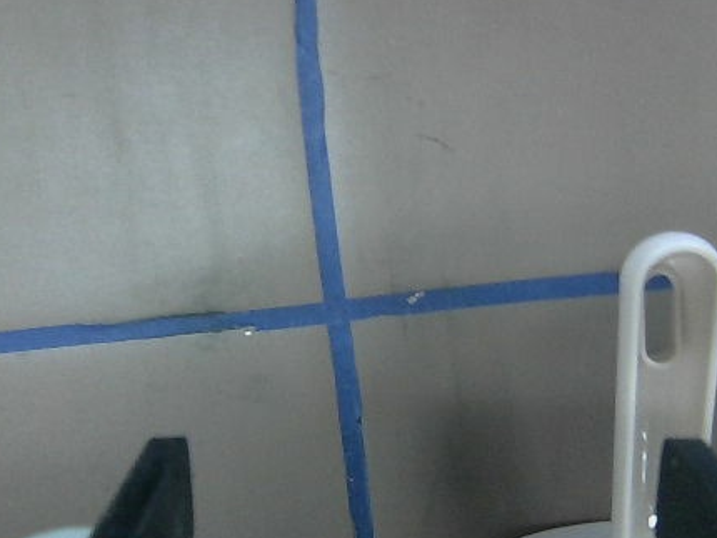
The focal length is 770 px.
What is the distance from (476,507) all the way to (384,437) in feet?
0.169

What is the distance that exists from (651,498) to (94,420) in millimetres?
251

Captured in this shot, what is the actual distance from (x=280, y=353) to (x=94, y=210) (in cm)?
10.5

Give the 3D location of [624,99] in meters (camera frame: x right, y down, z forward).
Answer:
(0.114, -0.073, 0.330)

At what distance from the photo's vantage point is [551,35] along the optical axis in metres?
0.331

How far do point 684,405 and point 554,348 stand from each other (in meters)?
0.062

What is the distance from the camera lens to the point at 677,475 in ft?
0.449

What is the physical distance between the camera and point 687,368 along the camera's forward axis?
1.098ft

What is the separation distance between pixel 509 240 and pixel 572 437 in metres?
0.091

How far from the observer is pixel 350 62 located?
0.336 meters

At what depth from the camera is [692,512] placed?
0.130 meters

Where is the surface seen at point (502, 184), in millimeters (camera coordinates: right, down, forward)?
(62, -37, 334)

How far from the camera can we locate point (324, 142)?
13.27 inches

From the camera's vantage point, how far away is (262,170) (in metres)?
0.339

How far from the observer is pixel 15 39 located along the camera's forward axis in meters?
0.346

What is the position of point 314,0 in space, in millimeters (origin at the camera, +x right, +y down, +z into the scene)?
(-19, -116, 336)

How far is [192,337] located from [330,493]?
0.308 feet

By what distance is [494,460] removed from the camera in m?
0.341
